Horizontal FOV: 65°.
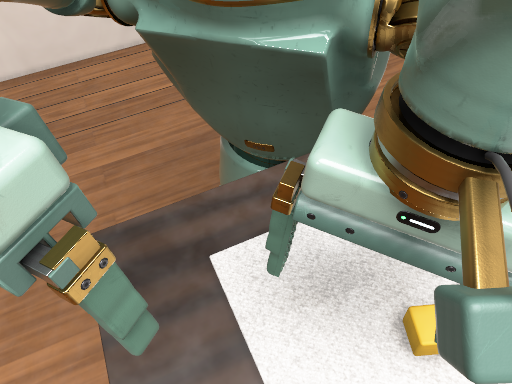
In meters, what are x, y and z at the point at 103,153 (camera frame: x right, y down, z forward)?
(-0.657, -0.166, 1.714)

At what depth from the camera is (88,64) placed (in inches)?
87.22

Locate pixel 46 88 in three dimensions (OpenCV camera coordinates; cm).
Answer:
(-109.6, -54.1, 208.2)

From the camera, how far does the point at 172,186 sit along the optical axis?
1.56 meters

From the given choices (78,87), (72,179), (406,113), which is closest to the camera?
(406,113)

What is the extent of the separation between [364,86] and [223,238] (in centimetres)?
30.7

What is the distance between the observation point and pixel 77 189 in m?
0.17

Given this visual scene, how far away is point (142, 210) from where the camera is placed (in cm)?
148.8

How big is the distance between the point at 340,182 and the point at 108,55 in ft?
7.85

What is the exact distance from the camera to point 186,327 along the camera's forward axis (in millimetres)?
399

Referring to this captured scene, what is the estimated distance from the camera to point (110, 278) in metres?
0.18

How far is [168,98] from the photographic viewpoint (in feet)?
6.40

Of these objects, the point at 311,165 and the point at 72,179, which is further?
the point at 72,179

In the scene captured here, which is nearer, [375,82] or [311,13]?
[311,13]

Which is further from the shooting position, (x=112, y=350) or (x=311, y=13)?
(x=311, y=13)

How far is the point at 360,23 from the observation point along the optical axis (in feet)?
1.47

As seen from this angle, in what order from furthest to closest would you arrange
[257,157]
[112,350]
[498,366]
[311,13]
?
1. [257,157]
2. [311,13]
3. [112,350]
4. [498,366]

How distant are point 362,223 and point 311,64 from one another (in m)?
0.36

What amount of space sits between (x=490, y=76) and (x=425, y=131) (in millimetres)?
32

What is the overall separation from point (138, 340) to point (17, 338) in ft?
4.02

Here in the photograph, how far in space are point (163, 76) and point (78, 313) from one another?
130.2 centimetres

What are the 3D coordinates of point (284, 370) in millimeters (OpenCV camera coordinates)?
(26, 161, 359)

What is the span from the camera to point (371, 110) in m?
1.79
